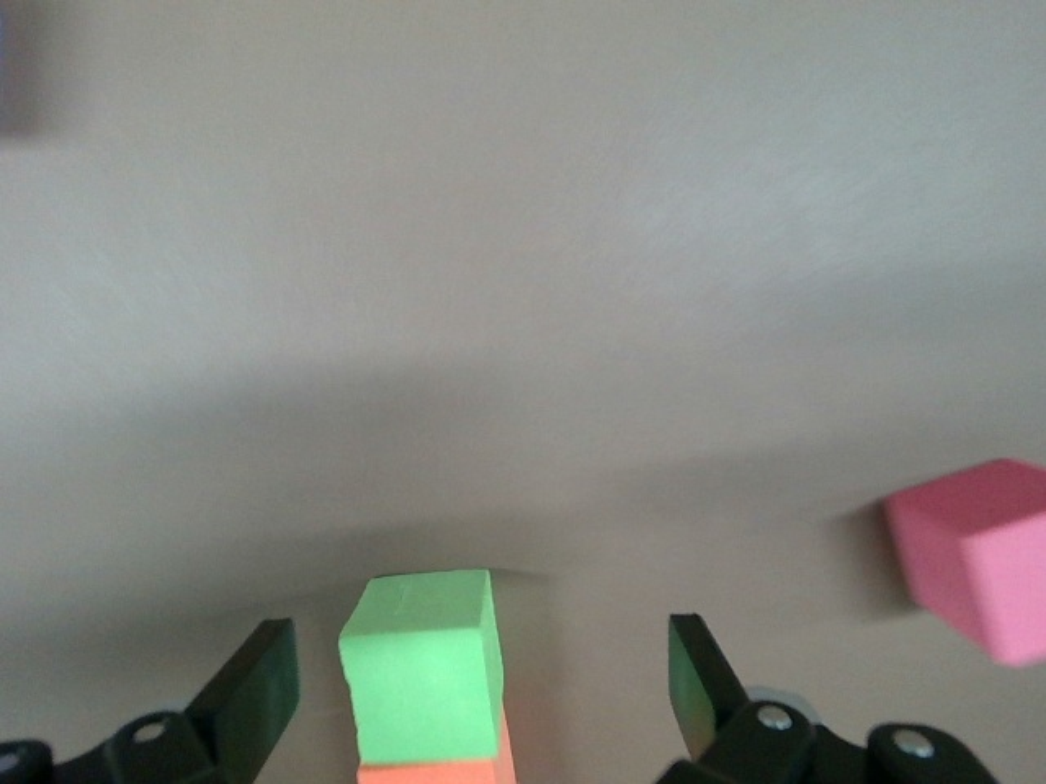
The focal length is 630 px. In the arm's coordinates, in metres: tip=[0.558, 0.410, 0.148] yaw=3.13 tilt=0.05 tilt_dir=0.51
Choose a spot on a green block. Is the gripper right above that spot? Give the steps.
Green block: pixel (419, 645)
Where the gripper would land: (515, 473)
Error right in the image ≈ -0.034 m
Error up in the image ≈ -0.050 m
Image right, in the arm's axes = (cos(yaw), sin(yaw)) = (cos(3.13), sin(3.13)) = (-1.000, 0.012)
Image up, in the arm's axes = (-sin(yaw), cos(yaw)) = (-0.012, -1.000)
Move = error right · image right + error up · image up = -0.034 · (-1.000, 0.012) + (-0.050) · (-0.012, -1.000) = (0.035, 0.050) m
Goal = tip + move = (0.558, 0.410) + (0.035, 0.050) = (0.593, 0.460) m
Length of the move = √(0.035² + 0.050²) = 0.061 m
Lined up (within 0.02 m)? 0.061 ≥ 0.02, so no
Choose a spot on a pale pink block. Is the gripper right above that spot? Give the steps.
Pale pink block: pixel (968, 530)
Where the gripper would land: (515, 473)
Error right in the image ≈ 0.190 m
Error up in the image ≈ -0.013 m
Image right, in the arm's axes = (cos(yaw), sin(yaw)) = (cos(3.13), sin(3.13)) = (-1.000, 0.012)
Image up, in the arm's axes = (-sin(yaw), cos(yaw)) = (-0.012, -1.000)
Move = error right · image right + error up · image up = 0.190 · (-1.000, 0.012) + (-0.013) · (-0.012, -1.000) = (-0.190, 0.015) m
Goal = tip + move = (0.558, 0.410) + (-0.190, 0.015) = (0.368, 0.425) m
Length of the move = √((-0.190)² + 0.015²) = 0.191 m
Lined up (within 0.02 m)? 0.191 ≥ 0.02, so no
